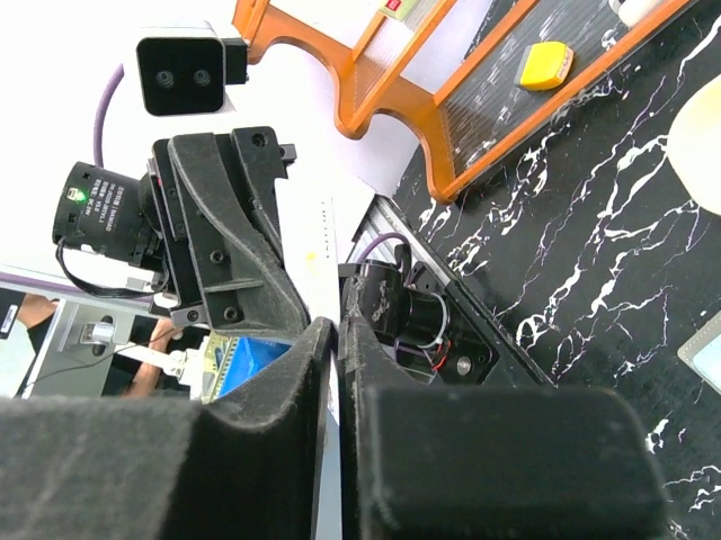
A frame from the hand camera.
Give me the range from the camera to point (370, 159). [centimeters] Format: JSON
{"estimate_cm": 71}
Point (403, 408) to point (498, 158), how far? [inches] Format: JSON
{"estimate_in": 19}
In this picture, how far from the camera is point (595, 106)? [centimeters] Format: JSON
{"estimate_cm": 41}
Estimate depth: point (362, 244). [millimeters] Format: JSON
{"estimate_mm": 771}
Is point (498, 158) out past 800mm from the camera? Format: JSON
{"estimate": false}
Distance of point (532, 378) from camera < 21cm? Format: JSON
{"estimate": false}
